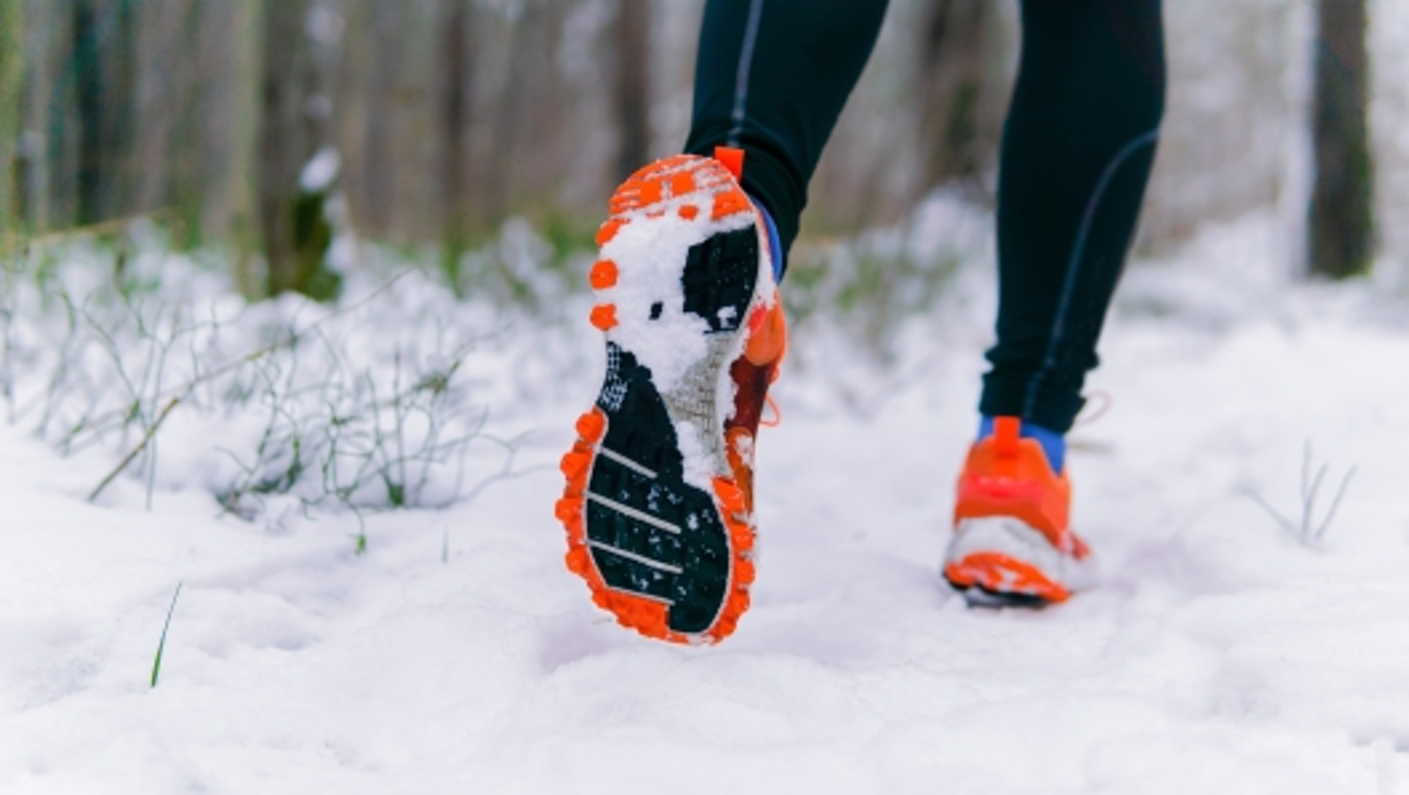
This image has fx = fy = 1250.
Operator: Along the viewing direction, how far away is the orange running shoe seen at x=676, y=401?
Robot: Roughly 72.8 centimetres.
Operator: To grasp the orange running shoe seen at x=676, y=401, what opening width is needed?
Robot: Roughly 9.4 centimetres.
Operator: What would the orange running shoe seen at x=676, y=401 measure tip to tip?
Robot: Roughly 28.0 centimetres.
